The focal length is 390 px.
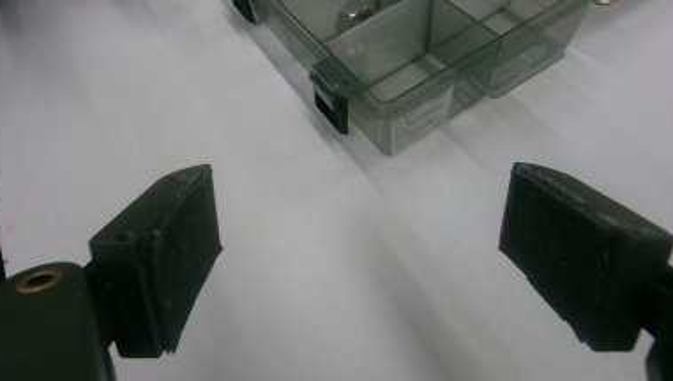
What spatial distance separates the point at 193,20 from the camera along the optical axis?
27.4 centimetres

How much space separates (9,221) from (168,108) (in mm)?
106

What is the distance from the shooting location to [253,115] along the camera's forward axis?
0.22 metres

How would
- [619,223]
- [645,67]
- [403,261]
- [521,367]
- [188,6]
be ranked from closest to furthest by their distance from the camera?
[619,223]
[521,367]
[403,261]
[645,67]
[188,6]

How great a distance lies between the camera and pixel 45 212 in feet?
0.68

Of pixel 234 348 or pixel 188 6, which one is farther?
pixel 188 6

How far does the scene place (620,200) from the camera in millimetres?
167

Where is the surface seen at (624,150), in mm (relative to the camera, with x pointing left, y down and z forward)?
(-134, -19, 179)

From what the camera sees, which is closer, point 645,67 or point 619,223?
point 619,223

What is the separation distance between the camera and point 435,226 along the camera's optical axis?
17.2 centimetres

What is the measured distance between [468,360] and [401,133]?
0.10 m

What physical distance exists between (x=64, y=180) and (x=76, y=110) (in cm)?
5.5

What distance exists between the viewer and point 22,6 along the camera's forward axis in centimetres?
31.4

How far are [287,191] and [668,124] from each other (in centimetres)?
18.5

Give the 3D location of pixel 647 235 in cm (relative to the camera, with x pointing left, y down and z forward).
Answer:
(-5.4, 0.8, 6.6)

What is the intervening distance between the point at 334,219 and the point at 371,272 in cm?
3.1

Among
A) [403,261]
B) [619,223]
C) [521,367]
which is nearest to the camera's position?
[619,223]

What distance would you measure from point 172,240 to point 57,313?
0.069 ft

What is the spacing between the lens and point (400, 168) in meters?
0.19

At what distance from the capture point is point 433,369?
143 mm

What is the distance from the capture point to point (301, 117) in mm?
216

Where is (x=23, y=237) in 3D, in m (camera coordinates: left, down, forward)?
(0.167, 0.025, 0.201)

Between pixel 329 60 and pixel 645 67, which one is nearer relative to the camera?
pixel 329 60
